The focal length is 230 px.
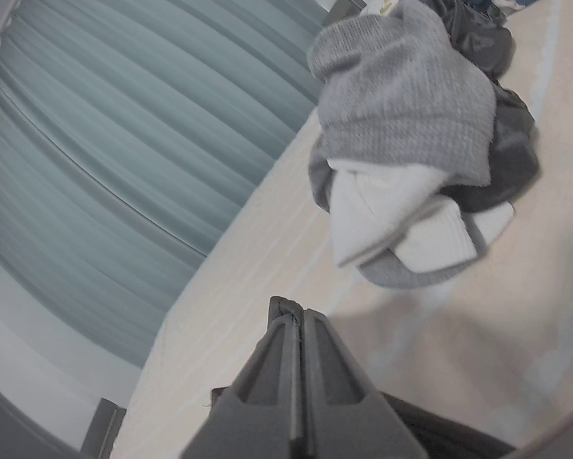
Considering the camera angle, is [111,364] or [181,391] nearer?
[181,391]

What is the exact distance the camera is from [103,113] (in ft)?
3.52

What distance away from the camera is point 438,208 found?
110 millimetres

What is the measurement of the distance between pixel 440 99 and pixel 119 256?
1882 millimetres

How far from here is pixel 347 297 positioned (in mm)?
194

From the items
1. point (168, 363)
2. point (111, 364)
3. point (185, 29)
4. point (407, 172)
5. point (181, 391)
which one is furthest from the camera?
point (111, 364)

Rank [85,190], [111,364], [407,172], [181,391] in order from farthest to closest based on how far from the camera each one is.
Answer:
[111,364], [85,190], [181,391], [407,172]

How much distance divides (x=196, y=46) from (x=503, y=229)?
58.40 inches

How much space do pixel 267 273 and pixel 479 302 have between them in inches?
12.18

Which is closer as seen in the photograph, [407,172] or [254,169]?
[407,172]

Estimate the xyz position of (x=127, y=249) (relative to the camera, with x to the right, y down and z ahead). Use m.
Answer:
(-1.095, 0.163, 1.440)

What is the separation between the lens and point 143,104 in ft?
3.57

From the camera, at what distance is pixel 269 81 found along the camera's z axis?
1.14 meters

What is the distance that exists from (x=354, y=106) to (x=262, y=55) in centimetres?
133.0

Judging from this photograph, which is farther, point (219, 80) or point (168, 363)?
point (219, 80)

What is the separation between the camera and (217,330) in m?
0.43

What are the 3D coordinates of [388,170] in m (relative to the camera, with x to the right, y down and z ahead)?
(0.053, -0.029, 0.110)

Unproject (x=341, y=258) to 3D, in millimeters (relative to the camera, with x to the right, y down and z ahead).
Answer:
(35, 20, 150)

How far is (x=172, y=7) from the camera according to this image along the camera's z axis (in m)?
0.88

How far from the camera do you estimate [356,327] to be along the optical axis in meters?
0.17

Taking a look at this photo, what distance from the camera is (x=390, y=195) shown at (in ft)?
0.37

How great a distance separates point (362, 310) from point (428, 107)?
0.15 metres
